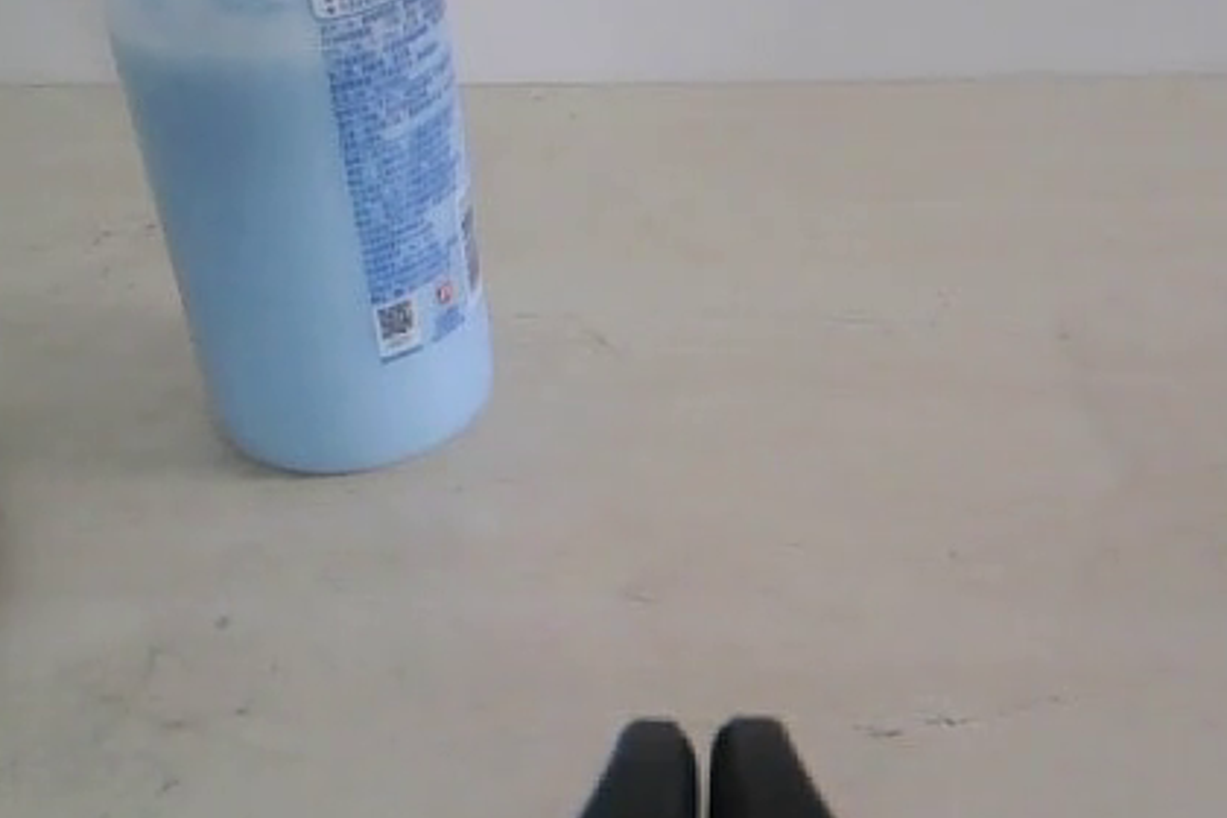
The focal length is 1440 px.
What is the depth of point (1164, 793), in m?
0.325
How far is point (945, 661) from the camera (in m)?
0.358
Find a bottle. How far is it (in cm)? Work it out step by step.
Location: (319, 173)
Endpoints: (143, 150), (458, 91)
Apparent span = √((458 - 143)² + (150 - 91)²) = 320 px
True span ≈ 8.2 cm
Distance from the camera = focal length · true span / apparent span = 1440 · 8.2 / 320 = 36.9 cm
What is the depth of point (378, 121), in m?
0.365
